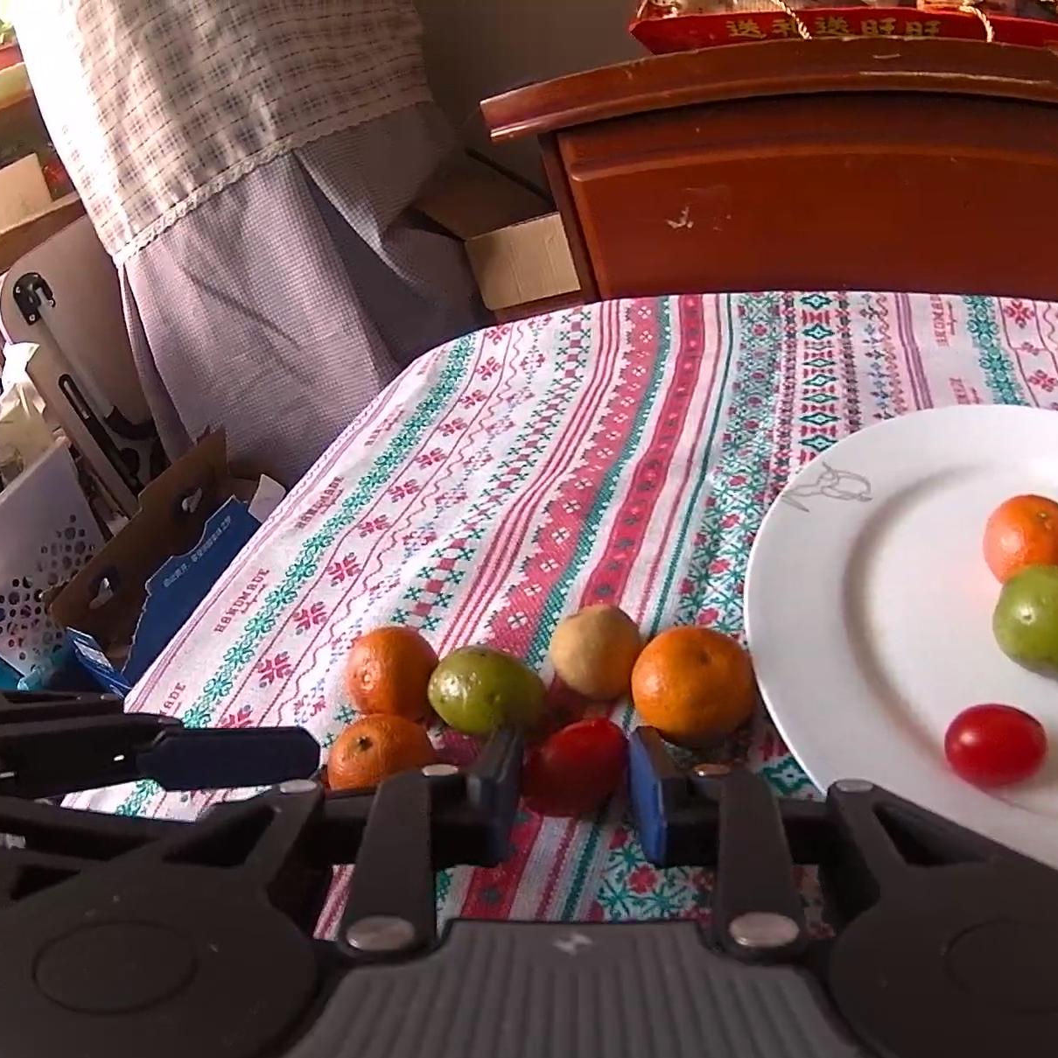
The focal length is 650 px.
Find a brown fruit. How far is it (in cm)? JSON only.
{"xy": [596, 650], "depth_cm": 18.2}
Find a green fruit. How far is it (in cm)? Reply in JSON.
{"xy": [485, 690], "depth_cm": 18.0}
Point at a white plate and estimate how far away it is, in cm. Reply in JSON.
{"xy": [870, 561], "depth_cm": 19.3}
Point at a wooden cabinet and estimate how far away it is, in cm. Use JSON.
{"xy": [914, 176], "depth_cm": 25.3}
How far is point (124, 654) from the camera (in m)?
0.44
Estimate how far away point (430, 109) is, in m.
0.51
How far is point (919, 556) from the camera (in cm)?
19.0
